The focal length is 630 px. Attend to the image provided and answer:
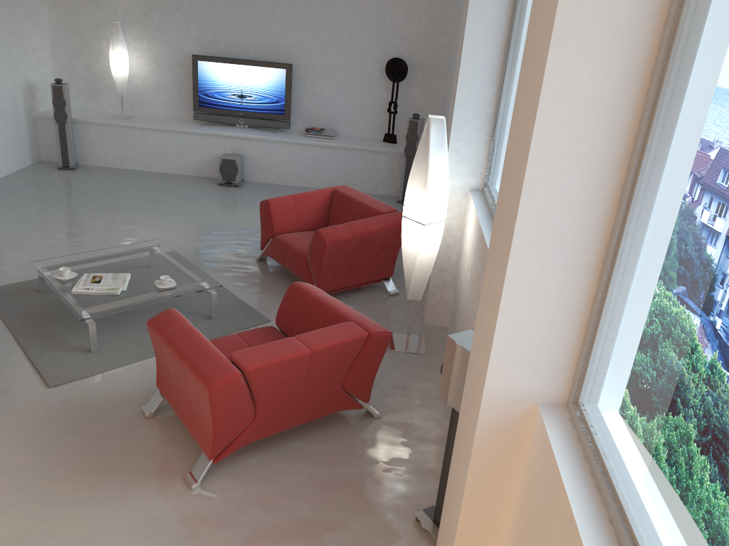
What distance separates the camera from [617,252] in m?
1.96

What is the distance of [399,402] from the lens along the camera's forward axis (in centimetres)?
426

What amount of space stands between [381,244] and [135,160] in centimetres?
479

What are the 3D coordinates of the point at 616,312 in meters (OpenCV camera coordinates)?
(0.78, 0.12, 1.96)

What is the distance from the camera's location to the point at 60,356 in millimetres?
4399

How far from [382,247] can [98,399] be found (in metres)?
2.65

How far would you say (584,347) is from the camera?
214cm

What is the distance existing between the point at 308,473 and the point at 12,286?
331 centimetres

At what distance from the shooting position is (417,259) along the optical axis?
4573 mm

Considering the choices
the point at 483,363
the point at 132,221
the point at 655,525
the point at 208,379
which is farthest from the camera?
the point at 132,221

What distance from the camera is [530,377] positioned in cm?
223

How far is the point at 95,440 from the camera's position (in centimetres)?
366

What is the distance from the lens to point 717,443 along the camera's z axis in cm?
133

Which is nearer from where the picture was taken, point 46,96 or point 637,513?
point 637,513

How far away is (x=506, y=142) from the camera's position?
4172mm

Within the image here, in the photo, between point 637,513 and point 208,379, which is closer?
point 637,513

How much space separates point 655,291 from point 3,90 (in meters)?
8.42

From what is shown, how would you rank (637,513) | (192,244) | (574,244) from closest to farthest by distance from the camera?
(637,513) < (574,244) < (192,244)

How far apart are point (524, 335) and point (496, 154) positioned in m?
2.62

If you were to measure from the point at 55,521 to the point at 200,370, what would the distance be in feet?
3.31

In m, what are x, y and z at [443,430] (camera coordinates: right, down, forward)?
(0.50, 1.00, 4.02)

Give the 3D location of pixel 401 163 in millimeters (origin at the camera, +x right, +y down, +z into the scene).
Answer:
(495, -1486, 8529)
